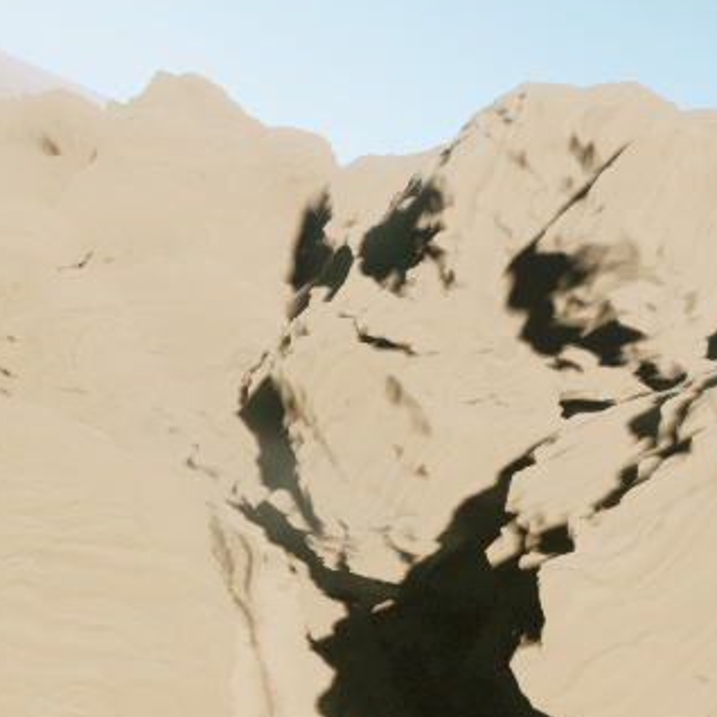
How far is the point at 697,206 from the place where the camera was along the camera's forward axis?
47.4 metres

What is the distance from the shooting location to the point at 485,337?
54.5m

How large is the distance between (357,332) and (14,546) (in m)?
27.7

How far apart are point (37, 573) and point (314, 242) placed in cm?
5187

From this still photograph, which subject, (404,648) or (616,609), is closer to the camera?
(616,609)

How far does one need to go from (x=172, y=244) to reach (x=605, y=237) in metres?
44.0

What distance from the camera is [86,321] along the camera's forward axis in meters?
61.7

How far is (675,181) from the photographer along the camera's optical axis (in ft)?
150

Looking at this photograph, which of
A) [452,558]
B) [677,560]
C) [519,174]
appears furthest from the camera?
[519,174]

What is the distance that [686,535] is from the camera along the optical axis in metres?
31.9

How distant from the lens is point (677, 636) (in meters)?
30.2

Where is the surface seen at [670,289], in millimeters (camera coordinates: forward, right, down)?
(50090, 22256, -4823)

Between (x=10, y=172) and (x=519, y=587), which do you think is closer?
(x=519, y=587)

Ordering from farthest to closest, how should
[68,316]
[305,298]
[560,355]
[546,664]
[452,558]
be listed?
[305,298], [68,316], [560,355], [452,558], [546,664]

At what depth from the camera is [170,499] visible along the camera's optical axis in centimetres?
4267

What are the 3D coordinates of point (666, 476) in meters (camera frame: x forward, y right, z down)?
(35.22, 16.02, 6.07)

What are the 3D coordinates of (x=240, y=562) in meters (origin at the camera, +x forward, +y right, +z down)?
(53.97, -8.67, 15.43)

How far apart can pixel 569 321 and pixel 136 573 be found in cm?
3458

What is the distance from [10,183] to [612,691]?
69287 millimetres

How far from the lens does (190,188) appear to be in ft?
260

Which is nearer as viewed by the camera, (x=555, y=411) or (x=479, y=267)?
(x=479, y=267)

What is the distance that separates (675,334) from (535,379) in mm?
11143

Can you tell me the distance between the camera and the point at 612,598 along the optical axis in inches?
1198
